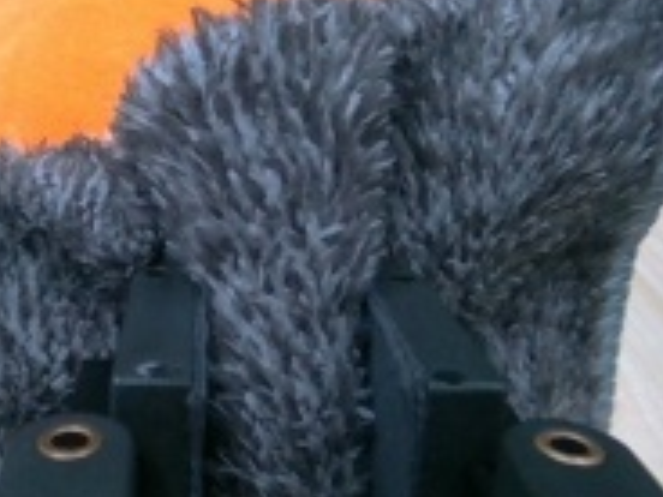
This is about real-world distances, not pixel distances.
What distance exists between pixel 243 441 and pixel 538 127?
0.159ft

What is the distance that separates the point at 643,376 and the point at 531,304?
139 mm

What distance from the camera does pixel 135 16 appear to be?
0.120 meters

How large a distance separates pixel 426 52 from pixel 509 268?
0.095ft

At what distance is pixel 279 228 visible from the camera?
8.6 cm

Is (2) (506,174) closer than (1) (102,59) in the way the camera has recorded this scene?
Yes

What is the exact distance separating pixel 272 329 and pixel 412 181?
0.99 inches

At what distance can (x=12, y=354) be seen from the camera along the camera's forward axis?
8.7 cm

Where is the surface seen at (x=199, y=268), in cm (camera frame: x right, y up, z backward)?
(-1.5, -0.2, -8.7)

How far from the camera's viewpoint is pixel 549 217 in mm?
100

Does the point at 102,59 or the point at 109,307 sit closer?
the point at 109,307

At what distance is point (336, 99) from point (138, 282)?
0.030 metres

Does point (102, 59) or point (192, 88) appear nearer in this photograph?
point (192, 88)

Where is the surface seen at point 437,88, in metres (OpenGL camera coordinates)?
(0.012, 0.018, -0.093)

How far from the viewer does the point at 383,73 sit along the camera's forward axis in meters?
0.088

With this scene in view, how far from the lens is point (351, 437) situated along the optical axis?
0.086 m

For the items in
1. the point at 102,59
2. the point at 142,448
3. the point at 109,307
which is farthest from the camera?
the point at 102,59

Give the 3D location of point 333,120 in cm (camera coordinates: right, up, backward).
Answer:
(0.0, 1.4, -8.6)

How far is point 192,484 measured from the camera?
71 millimetres

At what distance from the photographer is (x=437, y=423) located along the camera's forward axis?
0.074 m

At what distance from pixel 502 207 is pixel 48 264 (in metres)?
0.054

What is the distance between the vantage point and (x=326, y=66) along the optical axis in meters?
0.084

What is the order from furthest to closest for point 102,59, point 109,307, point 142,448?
point 102,59 > point 109,307 > point 142,448
